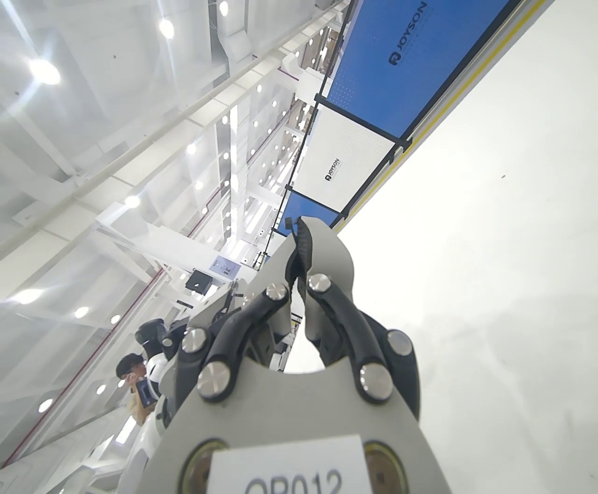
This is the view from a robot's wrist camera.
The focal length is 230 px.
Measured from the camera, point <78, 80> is 4.19 m away.
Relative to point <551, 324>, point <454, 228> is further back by 0.10 m.
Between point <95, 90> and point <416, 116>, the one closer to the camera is point <416, 116>.
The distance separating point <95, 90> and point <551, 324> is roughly 7.22 m.
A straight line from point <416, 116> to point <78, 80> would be 6.45 m long.
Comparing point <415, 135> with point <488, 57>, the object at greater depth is point <415, 135>.
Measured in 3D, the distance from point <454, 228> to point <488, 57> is 2.10 m.
